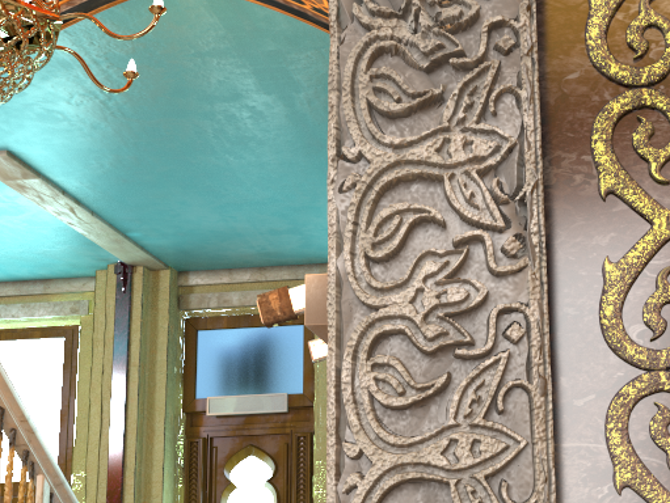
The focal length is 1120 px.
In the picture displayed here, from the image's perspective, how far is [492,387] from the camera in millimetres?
1151

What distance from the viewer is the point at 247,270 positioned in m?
13.0

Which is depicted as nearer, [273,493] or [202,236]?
[202,236]

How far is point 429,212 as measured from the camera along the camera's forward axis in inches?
47.9

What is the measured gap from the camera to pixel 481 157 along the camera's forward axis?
1.24 m

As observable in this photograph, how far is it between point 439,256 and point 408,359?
0.12 m

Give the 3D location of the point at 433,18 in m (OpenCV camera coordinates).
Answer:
(0.11, -0.27, 1.30)

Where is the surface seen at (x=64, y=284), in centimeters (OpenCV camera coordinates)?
(-306, 40, 1334)

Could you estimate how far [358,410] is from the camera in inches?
46.7

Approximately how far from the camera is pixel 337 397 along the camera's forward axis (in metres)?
1.20

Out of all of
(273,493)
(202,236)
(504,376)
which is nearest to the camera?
(504,376)

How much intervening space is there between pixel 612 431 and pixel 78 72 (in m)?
7.02

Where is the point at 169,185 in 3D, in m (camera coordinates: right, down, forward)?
(-1.43, -0.57, 10.10)

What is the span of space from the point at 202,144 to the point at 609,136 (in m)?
7.96

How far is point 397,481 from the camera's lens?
1.14 m

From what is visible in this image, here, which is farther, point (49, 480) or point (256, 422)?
point (256, 422)

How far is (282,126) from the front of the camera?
8.72m

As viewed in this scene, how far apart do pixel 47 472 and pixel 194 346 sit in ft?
13.6

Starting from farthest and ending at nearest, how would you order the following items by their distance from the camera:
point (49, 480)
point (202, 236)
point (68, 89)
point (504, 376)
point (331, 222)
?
1. point (202, 236)
2. point (49, 480)
3. point (68, 89)
4. point (331, 222)
5. point (504, 376)

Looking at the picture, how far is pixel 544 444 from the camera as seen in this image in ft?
3.72

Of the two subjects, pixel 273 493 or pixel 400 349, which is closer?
pixel 400 349

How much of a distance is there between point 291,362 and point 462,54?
38.3ft

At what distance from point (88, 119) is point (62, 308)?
201 inches
